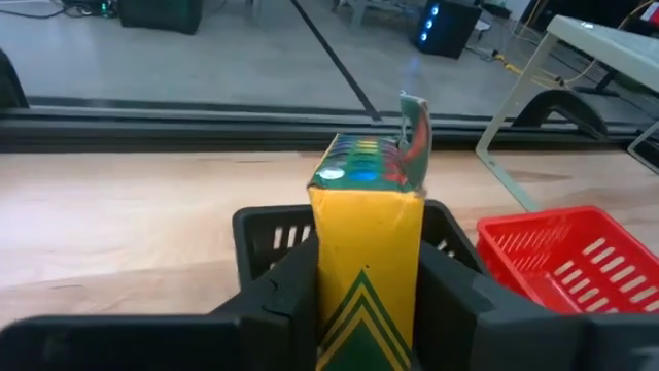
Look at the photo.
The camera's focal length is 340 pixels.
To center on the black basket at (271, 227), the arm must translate left.
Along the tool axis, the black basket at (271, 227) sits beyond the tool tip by 1.8 inches.
